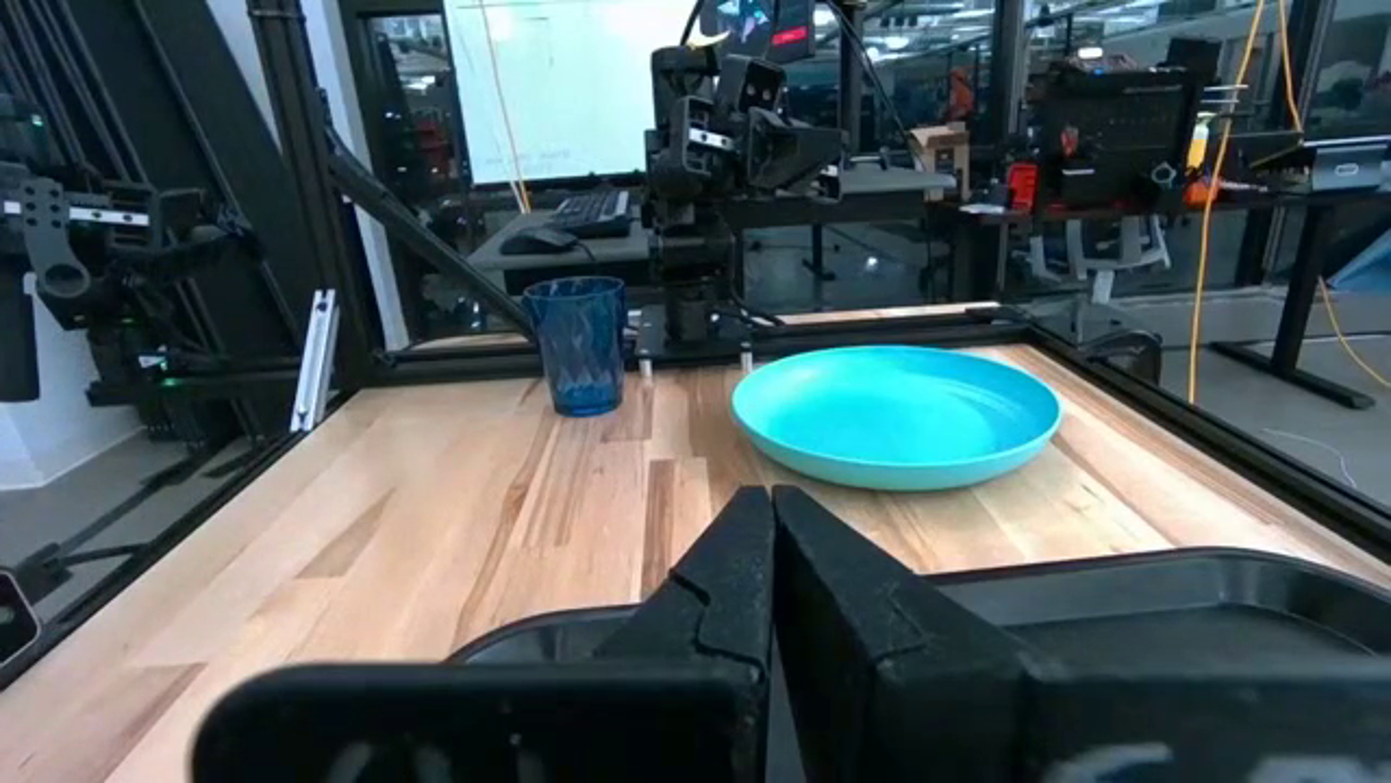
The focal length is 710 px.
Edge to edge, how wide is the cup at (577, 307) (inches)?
2.8 inches
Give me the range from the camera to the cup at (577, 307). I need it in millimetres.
613 millimetres
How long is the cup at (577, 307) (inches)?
5.1 inches
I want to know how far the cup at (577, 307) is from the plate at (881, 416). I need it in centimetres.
28.0 centimetres
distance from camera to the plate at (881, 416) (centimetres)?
60.9 centimetres
